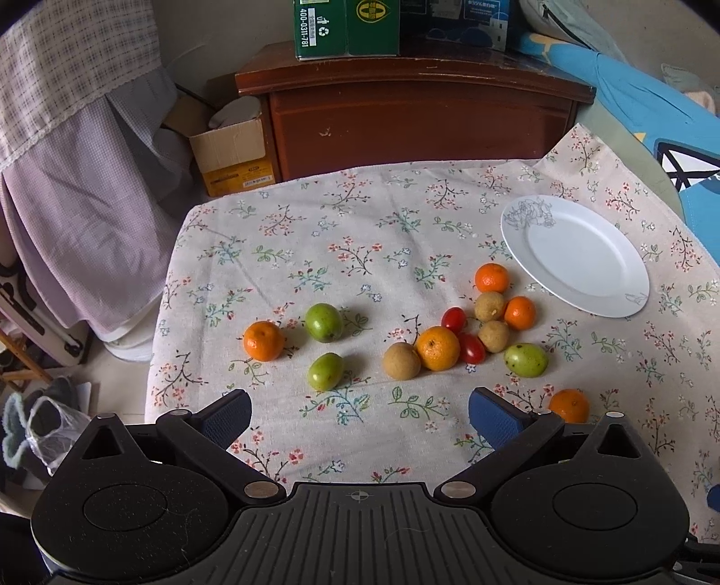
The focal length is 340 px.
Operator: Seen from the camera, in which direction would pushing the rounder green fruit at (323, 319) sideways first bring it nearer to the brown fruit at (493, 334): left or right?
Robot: Right
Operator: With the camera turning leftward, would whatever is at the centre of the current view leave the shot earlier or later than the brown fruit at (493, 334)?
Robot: Later
